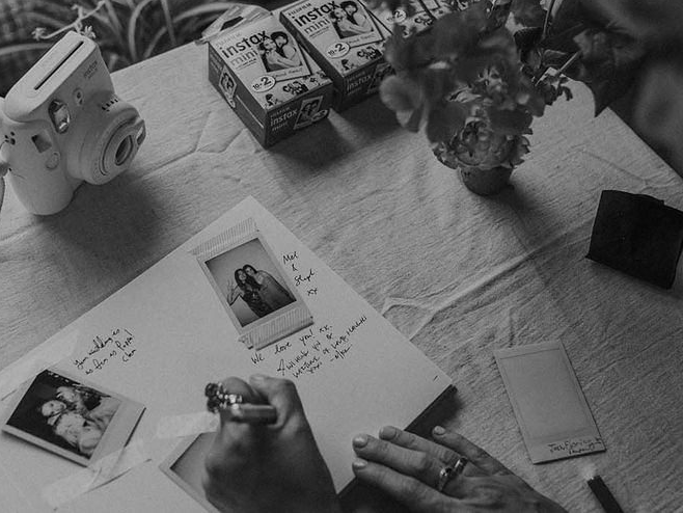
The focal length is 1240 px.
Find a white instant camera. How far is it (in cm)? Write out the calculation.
Location: (64, 127)
Edge pixels: (37, 214), (89, 39)
Span in the image = sqrt((89 - 37)^2 + (214 - 39)^2) = 183 px
Physical span ≈ 12.6 cm
Distance = focal length * physical span / span in the image = 1240 * 12.6 / 183 = 85.4 cm
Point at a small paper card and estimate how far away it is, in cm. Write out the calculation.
Location: (548, 402)
Edge pixels: (520, 347), (575, 455)
Span in the image = sqrt((575 - 520)^2 + (455 - 347)^2) = 121 px
Physical span ≈ 8.2 cm
Distance = focal length * physical span / span in the image = 1240 * 8.2 / 121 = 84.0 cm
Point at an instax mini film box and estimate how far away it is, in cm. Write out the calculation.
Location: (267, 76)
Edge pixels: (219, 18), (307, 126)
Span in the image = sqrt((307 - 219)^2 + (126 - 18)^2) = 139 px
Physical span ≈ 10.5 cm
Distance = focal length * physical span / span in the image = 1240 * 10.5 / 139 = 93.7 cm
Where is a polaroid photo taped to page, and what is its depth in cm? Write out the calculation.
Location: (71, 416)
Edge pixels: (9, 407), (135, 426)
Span in the image = sqrt((135 - 9)^2 + (426 - 407)^2) = 127 px
Physical span ≈ 8.2 cm
Distance = focal length * physical span / span in the image = 1240 * 8.2 / 127 = 80.1 cm
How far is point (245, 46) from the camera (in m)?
0.95
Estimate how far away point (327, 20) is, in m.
0.96
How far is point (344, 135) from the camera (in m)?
0.97
